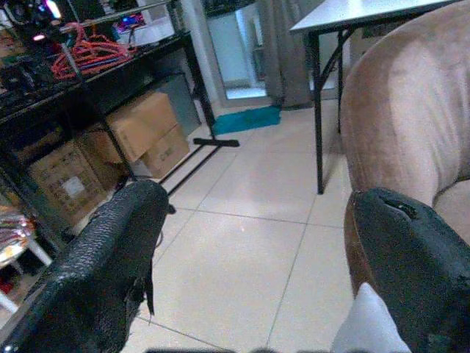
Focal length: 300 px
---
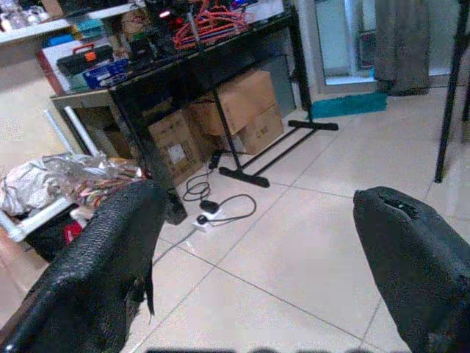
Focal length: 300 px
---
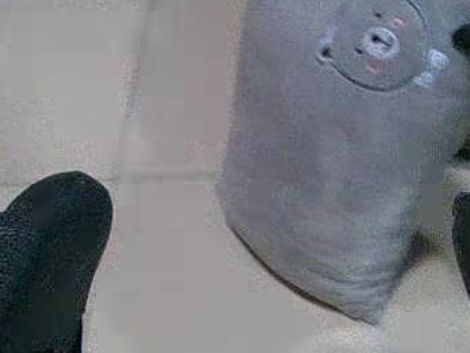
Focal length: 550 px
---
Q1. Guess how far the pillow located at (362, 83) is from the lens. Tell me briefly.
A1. I'd estimate 0.424 meters.

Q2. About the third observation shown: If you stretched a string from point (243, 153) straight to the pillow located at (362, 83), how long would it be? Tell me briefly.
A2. 0.174 meters or so.

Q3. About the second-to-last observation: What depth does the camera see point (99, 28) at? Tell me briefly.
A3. I'd estimate 1.474 meters.

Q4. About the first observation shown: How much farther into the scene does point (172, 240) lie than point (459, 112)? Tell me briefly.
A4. Close to 0.658 meters.

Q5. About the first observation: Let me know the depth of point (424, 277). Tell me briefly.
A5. Roughly 0.067 meters.

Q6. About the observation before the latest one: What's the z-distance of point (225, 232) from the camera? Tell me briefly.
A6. It's about 1.256 meters away.

